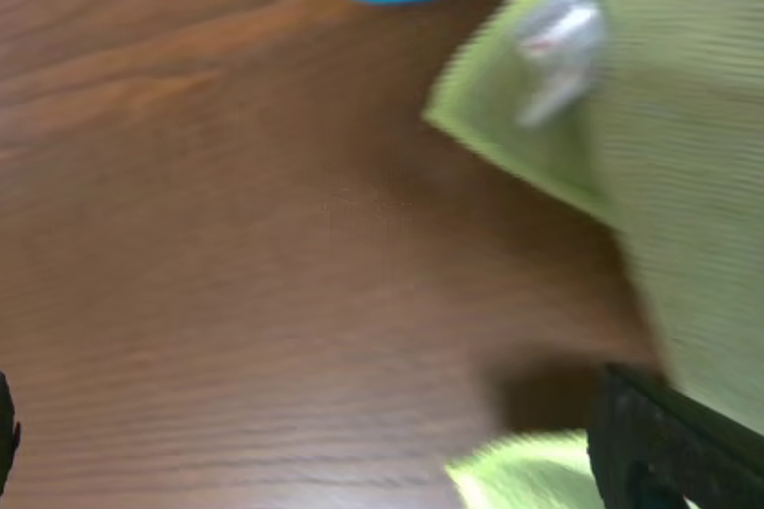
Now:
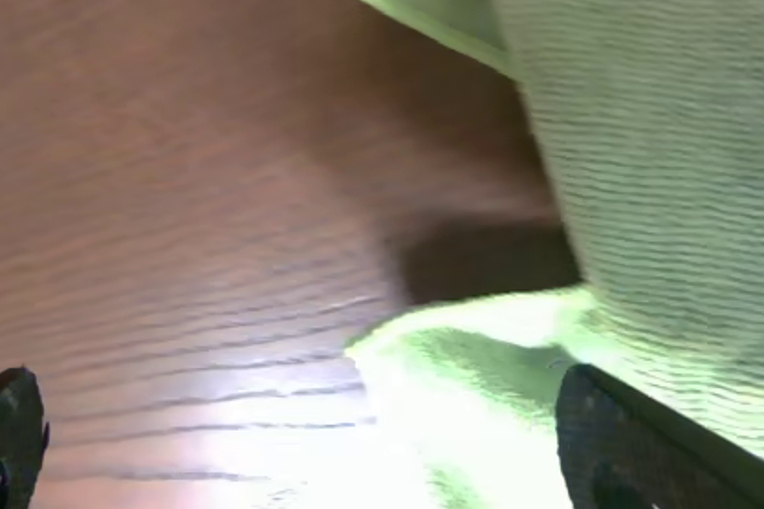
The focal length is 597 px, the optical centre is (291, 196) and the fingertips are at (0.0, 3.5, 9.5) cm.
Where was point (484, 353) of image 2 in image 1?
[588, 494]
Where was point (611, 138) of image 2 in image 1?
[714, 290]
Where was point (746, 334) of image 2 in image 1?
out of view
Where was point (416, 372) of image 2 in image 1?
[519, 506]
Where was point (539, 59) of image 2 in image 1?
[641, 213]
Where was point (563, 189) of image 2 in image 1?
[668, 335]
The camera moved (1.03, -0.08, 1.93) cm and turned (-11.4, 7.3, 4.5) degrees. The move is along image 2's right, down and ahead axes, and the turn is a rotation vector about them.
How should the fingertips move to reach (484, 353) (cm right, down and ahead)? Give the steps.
In image 1: (588, 494)
Lens distortion: small, but the shift is too small to rely on once the turn is undone
Depth ≈ 13.7 cm
Right of the camera = (x − centre x) × depth / focal length = (484 − 291) × 13.7 / 597 = 4.4 cm
Down from the camera = (y − centre y) × depth / focal length = (353 − 196) × 13.7 / 597 = 3.6 cm
From the fingertips = (right, down, depth) − fingertips = (4.4, 3.6, 13.7) − (0.0, 3.5, 9.5) = (4.4, 0.1, 4.2) cm
Between the fingers? no
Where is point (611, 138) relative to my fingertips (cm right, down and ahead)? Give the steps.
In image 1: (714, 290)
Lens distortion: small
Corrected for the turn = (714, 290) rotated by (11.4, -7.3, -4.5) degrees = (608, 140)
Disparity in x = 608 − 611 = -3 px, too small to triangulate
Depth ≈ 12.0 cm
Right of the camera = (x − centre x) × depth / focal length = (611 − 291) × 12.0 / 597 = 6.4 cm
Down from the camera = (y − centre y) × depth / focal length = (138 − 196) × 12.0 / 597 = -1.2 cm
From the fingertips = (right, down, depth) − fingertips = (6.4, -1.2, 12.0) − (0.0, 3.5, 9.5) = (6.4, -4.7, 2.5) cm
Between the fingers? no
